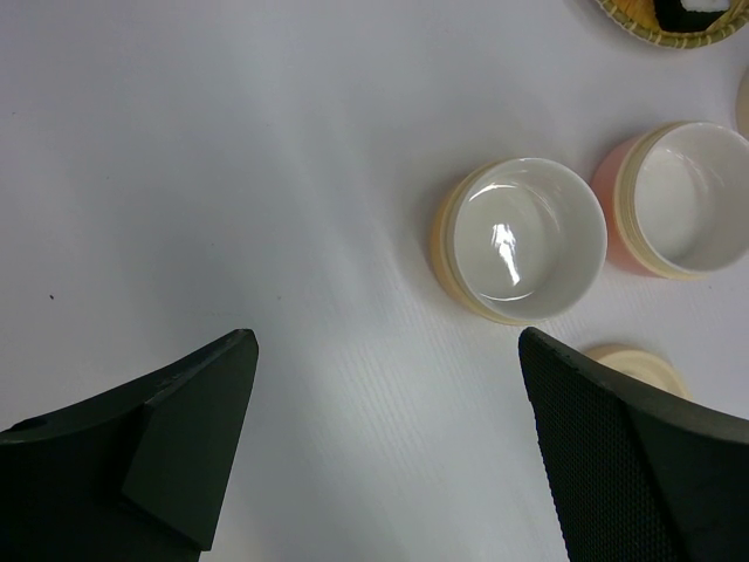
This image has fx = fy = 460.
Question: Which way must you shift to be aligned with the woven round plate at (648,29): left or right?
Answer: right

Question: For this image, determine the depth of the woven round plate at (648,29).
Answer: approximately 13.6in

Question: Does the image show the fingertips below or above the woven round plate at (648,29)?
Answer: below

